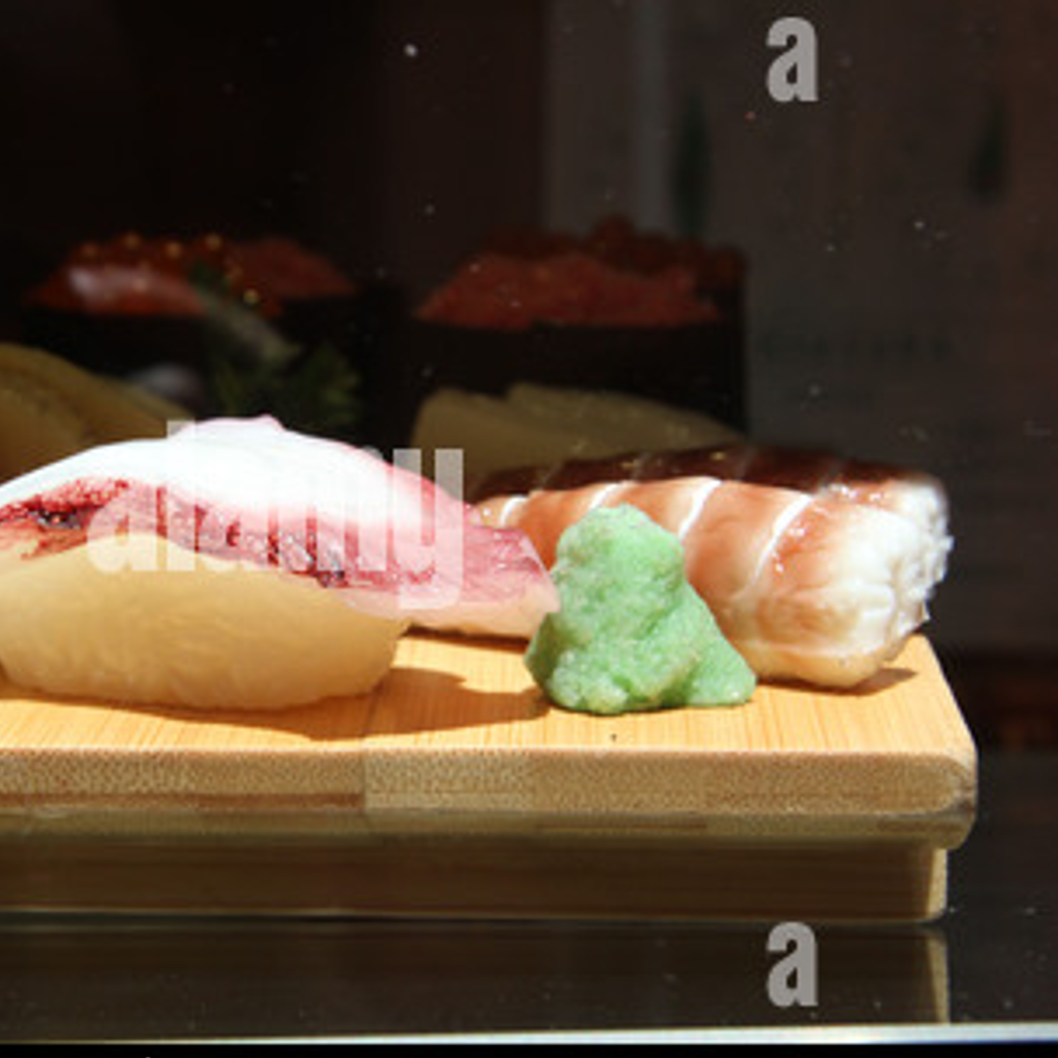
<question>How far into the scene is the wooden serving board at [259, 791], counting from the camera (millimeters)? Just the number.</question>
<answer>358</answer>
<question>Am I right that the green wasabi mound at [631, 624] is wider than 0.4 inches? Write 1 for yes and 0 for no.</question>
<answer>1</answer>
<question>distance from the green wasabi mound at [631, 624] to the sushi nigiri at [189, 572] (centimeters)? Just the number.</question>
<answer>5.2</answer>
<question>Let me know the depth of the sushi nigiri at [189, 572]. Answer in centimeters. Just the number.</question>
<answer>37.2</answer>
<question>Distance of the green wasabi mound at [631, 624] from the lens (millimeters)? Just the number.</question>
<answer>368</answer>
